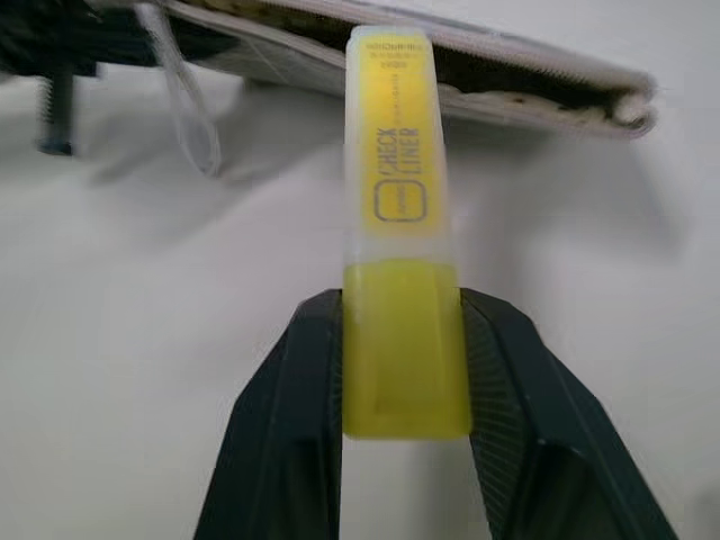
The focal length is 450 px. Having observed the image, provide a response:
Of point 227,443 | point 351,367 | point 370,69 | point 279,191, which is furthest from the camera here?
point 279,191

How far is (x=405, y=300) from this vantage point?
0.286 ft

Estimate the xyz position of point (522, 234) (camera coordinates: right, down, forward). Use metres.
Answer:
(0.066, -0.014, 0.174)

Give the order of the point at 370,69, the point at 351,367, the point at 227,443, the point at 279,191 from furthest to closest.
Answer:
the point at 279,191 → the point at 370,69 → the point at 351,367 → the point at 227,443

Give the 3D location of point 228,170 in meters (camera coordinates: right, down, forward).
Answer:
(-0.059, -0.047, 0.210)

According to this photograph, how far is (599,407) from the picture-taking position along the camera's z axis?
0.063 metres

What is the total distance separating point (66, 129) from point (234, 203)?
81mm

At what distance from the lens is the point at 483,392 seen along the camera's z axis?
0.244 feet

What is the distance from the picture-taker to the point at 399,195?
9.9 centimetres

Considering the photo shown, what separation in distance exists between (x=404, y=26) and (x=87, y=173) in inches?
6.68

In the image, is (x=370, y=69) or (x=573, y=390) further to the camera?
(x=370, y=69)

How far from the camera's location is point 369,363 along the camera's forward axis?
82mm

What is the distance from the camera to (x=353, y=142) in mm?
109

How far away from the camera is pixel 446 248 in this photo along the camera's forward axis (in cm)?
9.4

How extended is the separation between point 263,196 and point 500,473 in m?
0.158

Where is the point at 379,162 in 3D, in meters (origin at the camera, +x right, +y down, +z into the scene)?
(0.006, -0.025, 0.104)

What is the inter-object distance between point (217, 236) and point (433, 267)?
0.121 meters

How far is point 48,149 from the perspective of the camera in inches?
7.64

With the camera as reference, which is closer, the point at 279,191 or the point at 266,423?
the point at 266,423

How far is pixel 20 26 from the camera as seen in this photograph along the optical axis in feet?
0.574

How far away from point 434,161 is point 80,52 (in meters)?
0.173

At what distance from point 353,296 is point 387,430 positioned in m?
0.026
